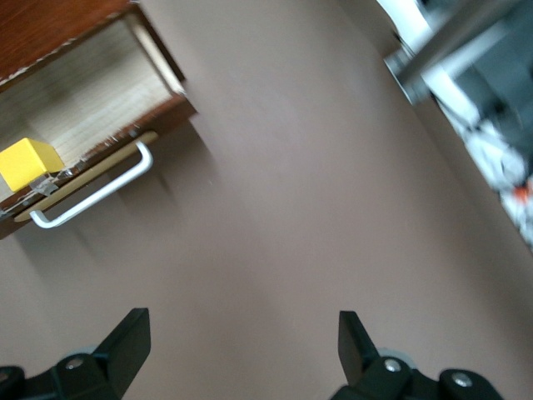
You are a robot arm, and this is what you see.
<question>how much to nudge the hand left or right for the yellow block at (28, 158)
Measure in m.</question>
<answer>left 0.28 m</answer>
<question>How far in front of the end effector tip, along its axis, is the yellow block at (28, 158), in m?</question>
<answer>0.24 m</answer>
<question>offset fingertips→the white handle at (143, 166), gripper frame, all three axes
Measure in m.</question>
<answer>left 0.15 m, up 0.08 m, forward 0.26 m</answer>
